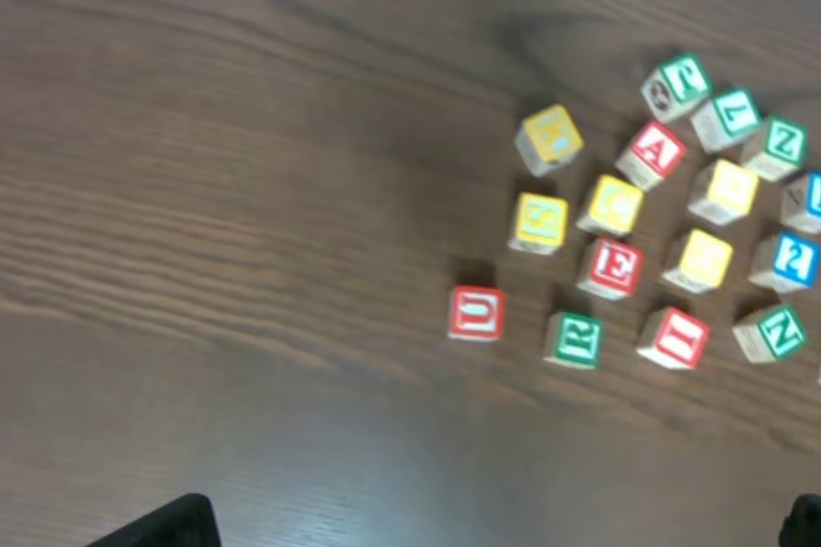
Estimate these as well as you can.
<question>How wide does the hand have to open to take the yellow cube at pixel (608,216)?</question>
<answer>Around 3.3 cm</answer>
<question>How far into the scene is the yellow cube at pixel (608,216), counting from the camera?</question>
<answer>Around 37.5 cm</answer>
